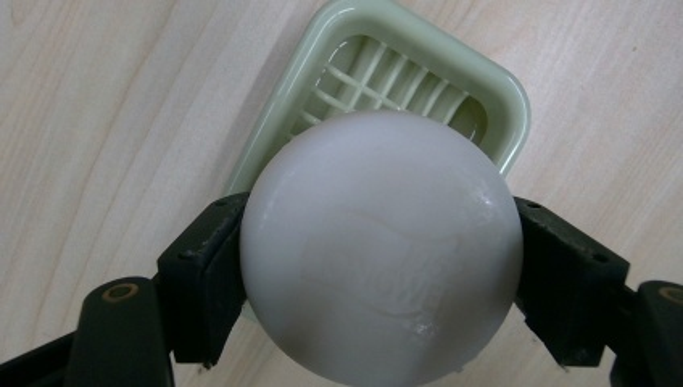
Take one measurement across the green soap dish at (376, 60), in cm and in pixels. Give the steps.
Physical span ≈ 8.4 cm
Edges: (271, 97), (515, 80)
Span in the image = sqrt((515 - 271)^2 + (97 - 80)^2) = 245 px
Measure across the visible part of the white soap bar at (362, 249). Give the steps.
Physical span ≈ 6.1 cm
Edges: (242, 249), (521, 249)
Span in the image = 521 - 242 = 279 px
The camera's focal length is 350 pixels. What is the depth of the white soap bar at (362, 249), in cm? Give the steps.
Depth = focal length * physical span / span in the image = 350 * 6.1 / 279 = 7.7 cm
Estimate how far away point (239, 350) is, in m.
0.167
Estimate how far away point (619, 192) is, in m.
0.158
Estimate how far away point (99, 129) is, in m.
0.150
